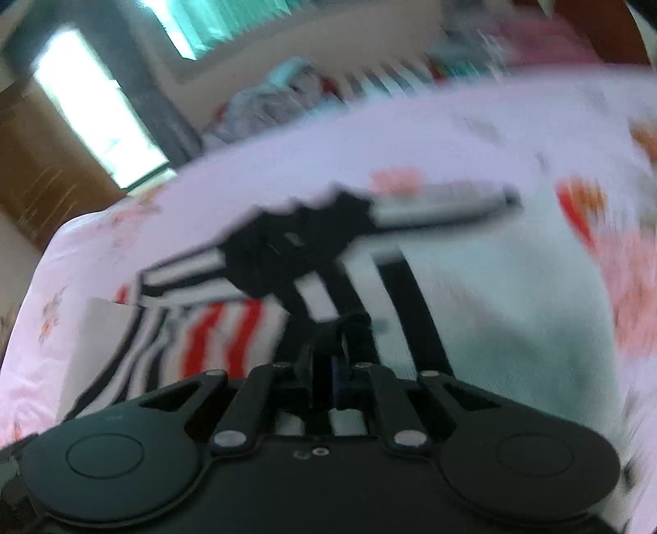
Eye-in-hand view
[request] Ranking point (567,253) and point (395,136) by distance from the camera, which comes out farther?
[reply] When point (567,253) and point (395,136) are compared by camera distance, the farther is point (395,136).
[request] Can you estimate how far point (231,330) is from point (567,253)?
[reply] distance from point (567,253) to point (231,330) is roughly 245 mm
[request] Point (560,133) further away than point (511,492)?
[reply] Yes.
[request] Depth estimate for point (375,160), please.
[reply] The camera is separated from point (375,160) by 301 mm.
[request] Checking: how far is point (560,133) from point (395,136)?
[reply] As the crow flies, point (560,133) to point (395,136) is 198 mm.
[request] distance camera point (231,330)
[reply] The distance between the camera and point (231,330) comes out to 218 mm.
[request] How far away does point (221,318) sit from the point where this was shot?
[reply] The depth of point (221,318) is 230 mm.
